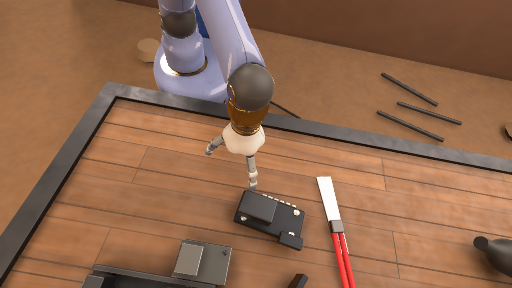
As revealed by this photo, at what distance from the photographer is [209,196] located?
62.8 centimetres

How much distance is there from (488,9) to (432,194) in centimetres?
224.9

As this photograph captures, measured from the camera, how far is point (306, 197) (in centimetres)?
65.9

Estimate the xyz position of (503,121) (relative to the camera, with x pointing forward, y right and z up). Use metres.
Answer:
(2.087, 2.330, 0.212)

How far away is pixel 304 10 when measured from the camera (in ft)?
6.939

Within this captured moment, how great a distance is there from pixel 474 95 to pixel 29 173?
3.749 metres

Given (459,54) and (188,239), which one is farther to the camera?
(459,54)

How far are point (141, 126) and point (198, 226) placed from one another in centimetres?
37.1

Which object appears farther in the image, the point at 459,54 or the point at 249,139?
the point at 459,54

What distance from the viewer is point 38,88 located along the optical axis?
1.674m

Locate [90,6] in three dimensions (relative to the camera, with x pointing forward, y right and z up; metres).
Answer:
(2.214, -1.653, 1.373)

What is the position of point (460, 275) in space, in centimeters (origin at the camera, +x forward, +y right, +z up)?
(59.9, 55.3, -35.5)

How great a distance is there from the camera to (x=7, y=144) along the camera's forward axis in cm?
143.9

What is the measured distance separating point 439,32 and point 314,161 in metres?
2.353

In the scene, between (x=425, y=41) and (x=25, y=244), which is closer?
(x=25, y=244)

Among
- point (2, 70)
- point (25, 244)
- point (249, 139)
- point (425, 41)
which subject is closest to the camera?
point (249, 139)

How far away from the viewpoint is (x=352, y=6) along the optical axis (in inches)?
79.63

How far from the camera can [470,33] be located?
6.783 feet

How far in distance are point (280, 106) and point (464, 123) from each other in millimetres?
1711

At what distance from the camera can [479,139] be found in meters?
1.939

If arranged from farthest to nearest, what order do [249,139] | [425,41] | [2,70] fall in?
[425,41] > [2,70] > [249,139]

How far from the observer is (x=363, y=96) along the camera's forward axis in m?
2.035

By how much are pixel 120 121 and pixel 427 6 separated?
254.7cm
